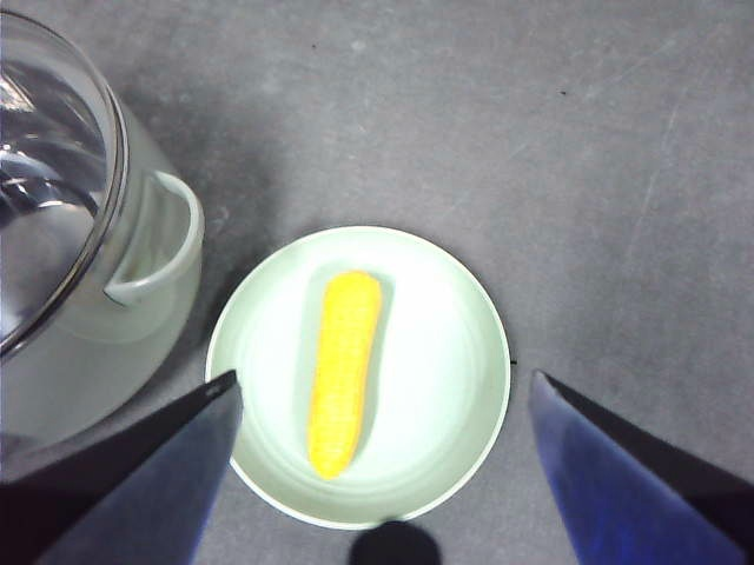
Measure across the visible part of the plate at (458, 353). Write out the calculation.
Real span: about 20.3 cm
Edges: (318, 232), (405, 519)
Span in the image = sqrt((405 - 318)^2 + (519 - 232)^2) = 300 px
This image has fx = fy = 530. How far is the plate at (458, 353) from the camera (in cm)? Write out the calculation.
Depth = focal length * real span / span in the image = 530 * 20.3 / 300 = 35.9 cm
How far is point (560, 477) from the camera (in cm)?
11.4
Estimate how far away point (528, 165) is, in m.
0.445
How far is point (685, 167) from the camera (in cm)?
44.2
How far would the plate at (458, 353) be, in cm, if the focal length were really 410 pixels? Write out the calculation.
Depth = focal length * real span / span in the image = 410 * 20.3 / 300 = 27.7 cm
